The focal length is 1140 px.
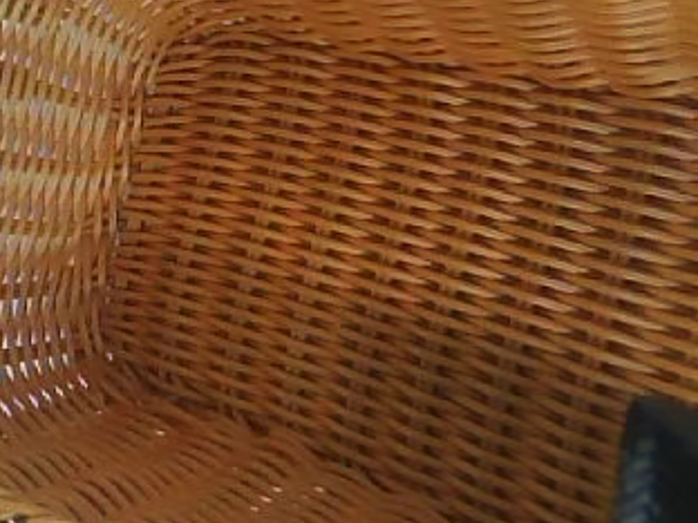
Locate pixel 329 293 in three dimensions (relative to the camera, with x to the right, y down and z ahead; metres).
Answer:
(-0.006, 0.010, 0.343)

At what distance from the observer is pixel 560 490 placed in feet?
1.001

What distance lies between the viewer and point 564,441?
0.306 metres

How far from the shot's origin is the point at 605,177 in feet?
1.016

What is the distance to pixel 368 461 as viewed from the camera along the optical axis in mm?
330

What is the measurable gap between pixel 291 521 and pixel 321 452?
0.123 feet

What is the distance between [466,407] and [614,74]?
0.097 meters

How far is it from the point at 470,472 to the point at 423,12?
4.86 inches

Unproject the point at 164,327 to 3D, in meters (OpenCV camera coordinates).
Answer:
(-0.059, 0.021, 0.365)

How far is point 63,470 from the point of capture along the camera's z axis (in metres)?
0.312

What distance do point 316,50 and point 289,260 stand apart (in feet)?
0.217

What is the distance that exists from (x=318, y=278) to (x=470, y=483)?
0.073 m

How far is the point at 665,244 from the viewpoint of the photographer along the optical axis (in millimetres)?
301

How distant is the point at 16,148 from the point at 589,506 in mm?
193

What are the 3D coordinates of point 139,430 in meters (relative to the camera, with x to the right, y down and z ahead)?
(-0.063, 0.051, 0.345)

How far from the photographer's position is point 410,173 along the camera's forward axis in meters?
0.336

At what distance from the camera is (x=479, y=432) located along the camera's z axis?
0.316 meters

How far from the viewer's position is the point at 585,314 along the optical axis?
1.016 ft
